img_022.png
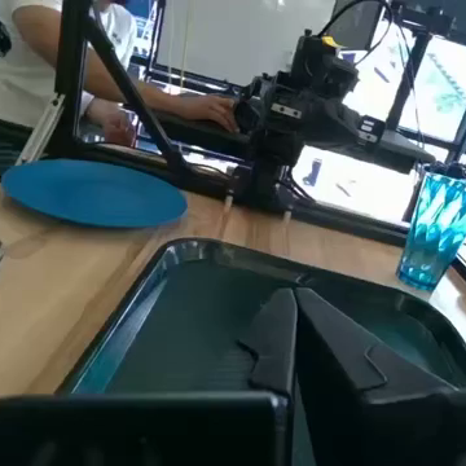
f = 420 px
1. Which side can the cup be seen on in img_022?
Right.
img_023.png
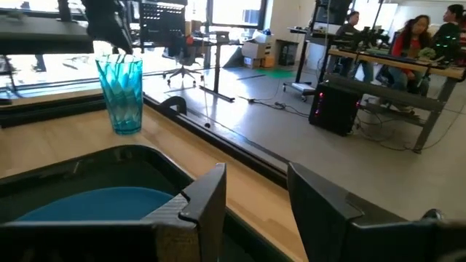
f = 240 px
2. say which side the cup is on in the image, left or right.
Left.
